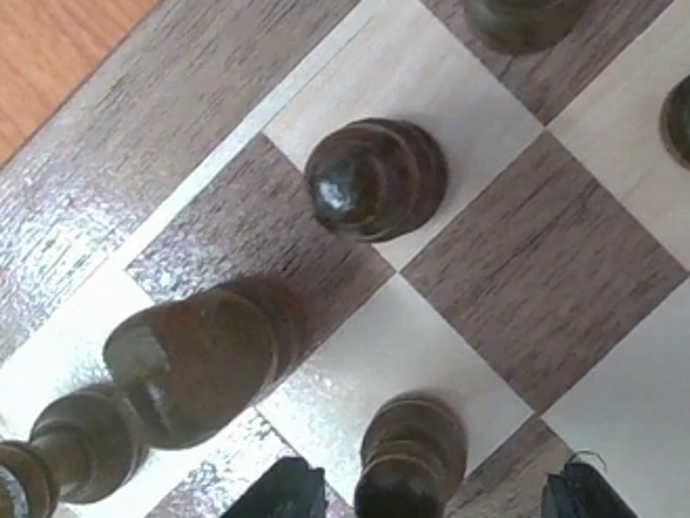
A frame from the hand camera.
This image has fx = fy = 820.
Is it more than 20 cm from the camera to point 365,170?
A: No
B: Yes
A
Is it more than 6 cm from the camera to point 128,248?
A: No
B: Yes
B
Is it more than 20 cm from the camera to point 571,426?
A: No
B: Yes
A
